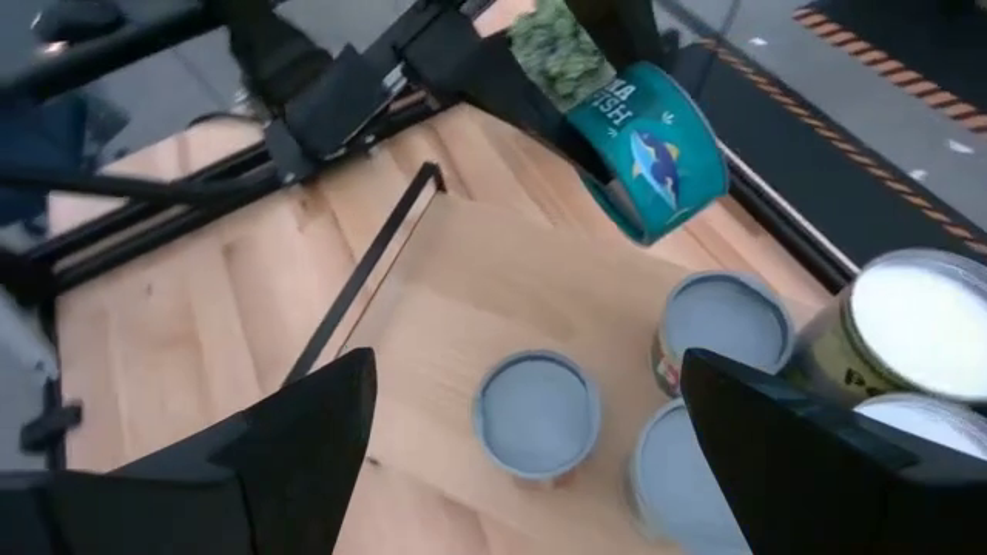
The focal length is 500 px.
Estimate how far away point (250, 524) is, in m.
0.060
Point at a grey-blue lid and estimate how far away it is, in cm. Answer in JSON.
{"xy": [535, 407], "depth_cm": 25.8}
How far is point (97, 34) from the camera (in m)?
0.721
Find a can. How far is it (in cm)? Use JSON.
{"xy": [725, 316], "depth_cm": 26.5}
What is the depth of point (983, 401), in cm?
19.1
